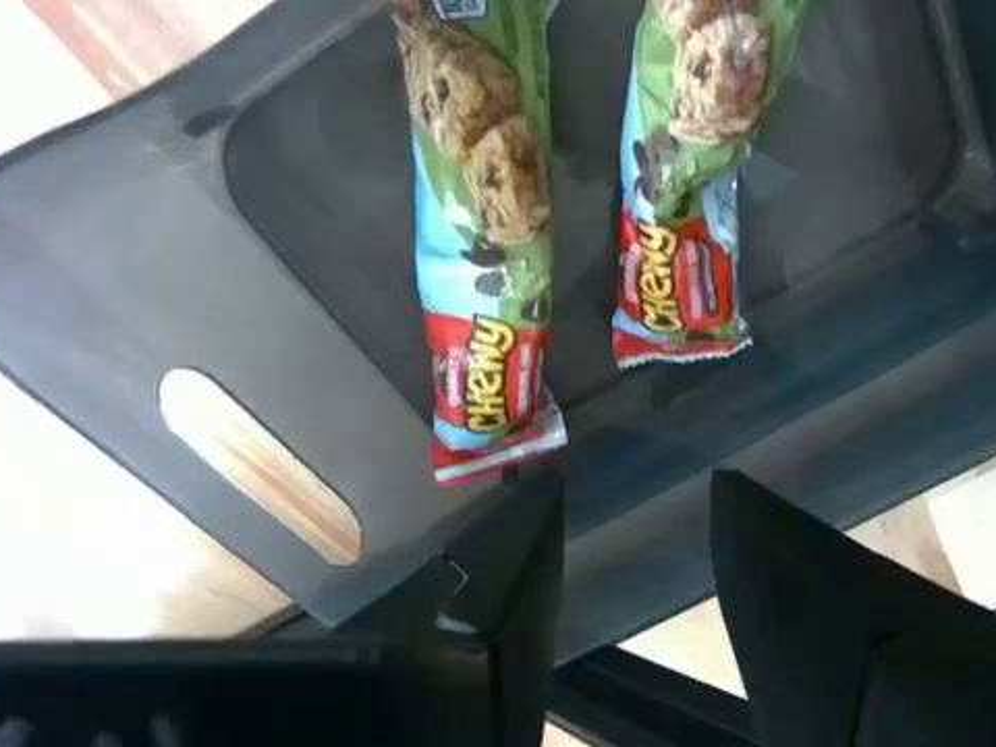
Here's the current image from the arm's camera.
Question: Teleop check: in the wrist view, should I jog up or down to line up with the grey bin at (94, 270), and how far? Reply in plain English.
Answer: 2.3 cm up relative to the gripper axis.

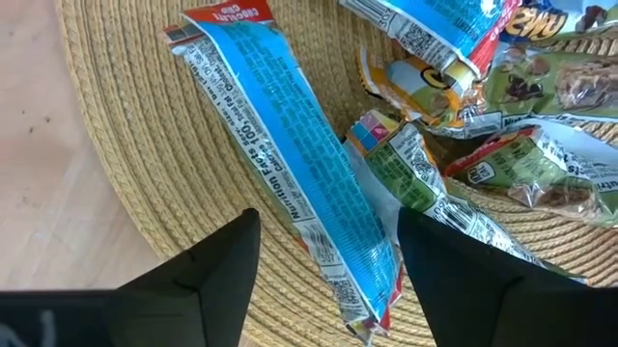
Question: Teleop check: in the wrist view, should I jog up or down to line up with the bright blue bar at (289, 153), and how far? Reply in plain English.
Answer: 2.8 cm up relative to the gripper axis.

